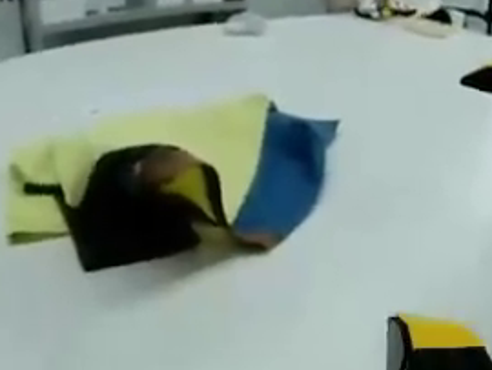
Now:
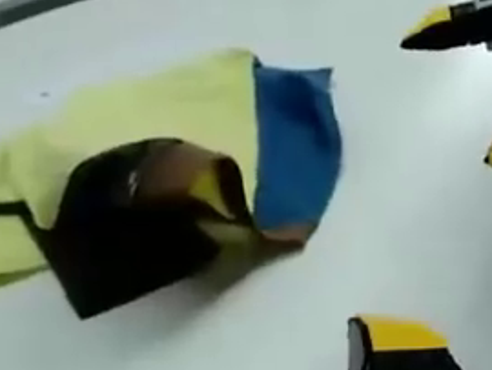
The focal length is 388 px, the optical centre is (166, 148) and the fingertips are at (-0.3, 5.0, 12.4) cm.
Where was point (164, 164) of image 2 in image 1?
[165, 165]
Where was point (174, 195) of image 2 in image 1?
[172, 194]
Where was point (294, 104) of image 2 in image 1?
[293, 144]
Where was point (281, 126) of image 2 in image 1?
[278, 160]
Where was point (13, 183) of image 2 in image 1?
[55, 171]
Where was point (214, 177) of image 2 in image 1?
[204, 185]
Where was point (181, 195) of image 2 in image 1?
[178, 195]
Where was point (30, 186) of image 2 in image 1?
[66, 175]
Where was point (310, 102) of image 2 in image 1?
[307, 145]
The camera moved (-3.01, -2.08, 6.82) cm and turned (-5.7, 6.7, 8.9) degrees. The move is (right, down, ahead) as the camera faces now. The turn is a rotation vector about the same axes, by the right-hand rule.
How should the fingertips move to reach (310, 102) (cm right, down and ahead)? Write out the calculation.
Same point in image 1: (307, 145)
Lens distortion: small
Corrected for the turn = (307, 145) rotated by (5.7, -6.7, -8.9) degrees = (254, 89)
Parallax in x = 254 - 310 = -56 px
Pixels from centre = 254 - 166 = 88 px
Depth = (focal length * move right - pixels from centre * move ahead) / parallax = (388 * (-3.01) - 88 * 6.82) / (-56) = (-1167.88 - 600.16) / (-56) = -1768.04 / (-56) = 31.6 cm
Right of the camera ~ 12.4 cm
Down from the camera ~ -3.9 cm
From the fingertips = (right, down, depth) - fingertips = (12.4, -3.9, 31.6) - (-0.3, 5.0, 12.4) = (12.7, -8.9, 19.2) cm
Would closing now pinch that exact spot? no
